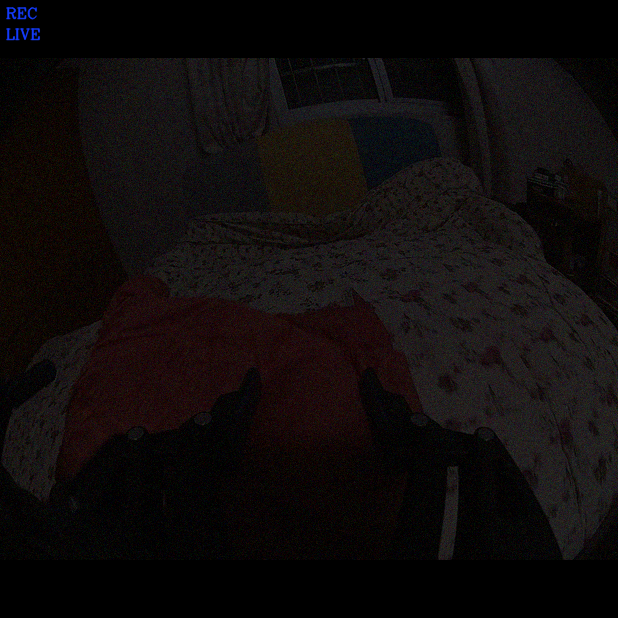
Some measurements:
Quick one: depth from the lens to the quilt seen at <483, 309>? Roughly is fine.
23cm, roughly.

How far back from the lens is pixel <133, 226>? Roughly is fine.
Roughly 124cm from the viewpoint.

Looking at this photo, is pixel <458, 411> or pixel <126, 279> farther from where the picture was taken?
Pixel <126, 279>, I'd say.

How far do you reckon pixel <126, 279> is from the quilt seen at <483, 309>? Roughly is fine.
I get 207cm.

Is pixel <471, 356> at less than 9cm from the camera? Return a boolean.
False

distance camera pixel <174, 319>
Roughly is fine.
Around 17cm.

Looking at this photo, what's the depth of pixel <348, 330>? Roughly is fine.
It's 17cm away.

